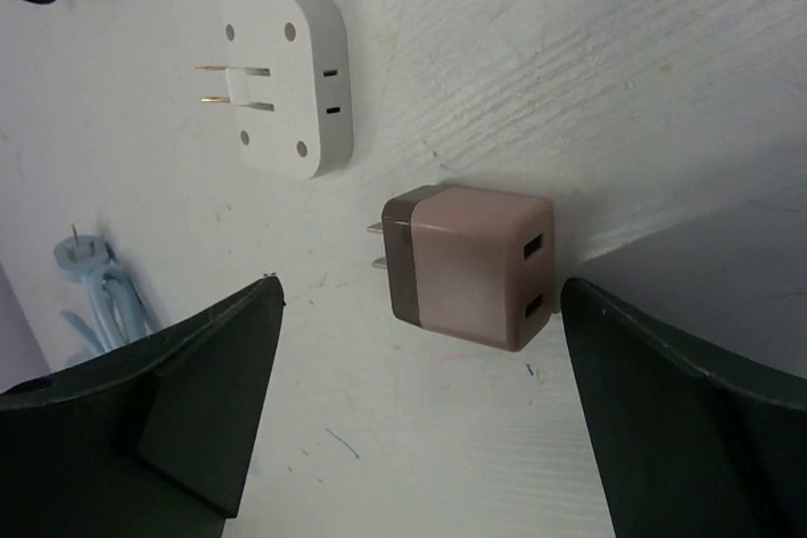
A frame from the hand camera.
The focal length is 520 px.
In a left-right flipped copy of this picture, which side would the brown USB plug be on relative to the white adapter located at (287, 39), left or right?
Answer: left
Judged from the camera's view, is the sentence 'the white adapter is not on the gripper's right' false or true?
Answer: true
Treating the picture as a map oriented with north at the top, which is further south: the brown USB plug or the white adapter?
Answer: the brown USB plug
